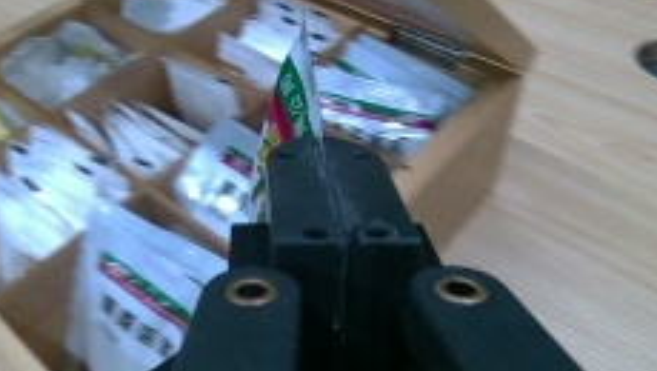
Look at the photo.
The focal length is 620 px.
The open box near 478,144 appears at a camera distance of 269 mm.
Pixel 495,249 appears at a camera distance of 307 mm.
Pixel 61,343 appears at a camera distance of 231 mm.
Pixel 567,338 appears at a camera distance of 277 mm.
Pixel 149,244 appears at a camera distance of 211 mm.
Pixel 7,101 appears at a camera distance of 284 mm.
